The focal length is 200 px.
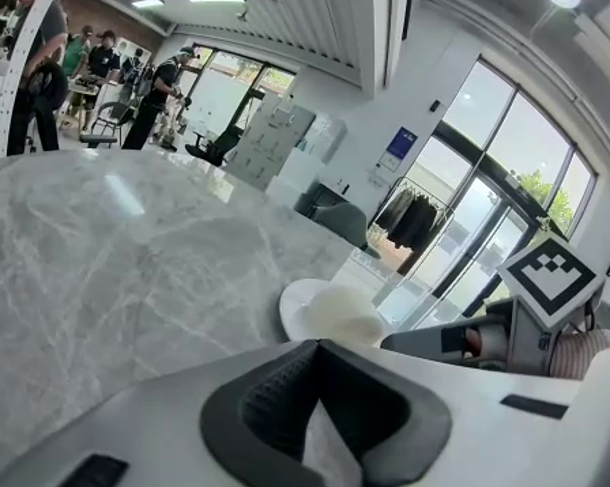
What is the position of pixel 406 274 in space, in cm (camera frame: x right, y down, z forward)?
(176.4, 54.0, 334.6)

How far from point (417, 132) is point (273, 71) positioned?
9.677 feet

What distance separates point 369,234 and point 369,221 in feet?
1.07

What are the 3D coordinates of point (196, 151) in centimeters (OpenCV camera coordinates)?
(-175.7, -147.8, 298.6)

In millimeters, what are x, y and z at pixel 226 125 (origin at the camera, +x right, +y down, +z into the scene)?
(-1595, -2368, 3718)

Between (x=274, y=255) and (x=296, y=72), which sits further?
(x=296, y=72)

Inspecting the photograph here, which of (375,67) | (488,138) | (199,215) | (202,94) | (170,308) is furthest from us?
(202,94)

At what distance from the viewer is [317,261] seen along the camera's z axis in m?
0.35

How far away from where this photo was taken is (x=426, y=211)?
2601 mm

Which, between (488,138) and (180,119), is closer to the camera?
(488,138)

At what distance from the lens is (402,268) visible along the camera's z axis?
334.8cm

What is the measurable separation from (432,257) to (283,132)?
3.15 metres

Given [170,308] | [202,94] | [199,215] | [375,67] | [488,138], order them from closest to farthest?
[170,308] → [199,215] → [375,67] → [488,138] → [202,94]

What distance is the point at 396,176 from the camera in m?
2.89

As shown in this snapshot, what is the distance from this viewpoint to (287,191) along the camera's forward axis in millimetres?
2830

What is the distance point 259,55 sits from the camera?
3160 millimetres

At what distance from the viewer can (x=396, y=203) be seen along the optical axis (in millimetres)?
2873

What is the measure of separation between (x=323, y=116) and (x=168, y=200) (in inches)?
120.51

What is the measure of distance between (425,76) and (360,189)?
7.176 ft

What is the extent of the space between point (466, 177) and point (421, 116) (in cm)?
124.0

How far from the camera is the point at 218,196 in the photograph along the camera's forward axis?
356 mm

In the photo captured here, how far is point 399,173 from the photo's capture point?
9.421ft
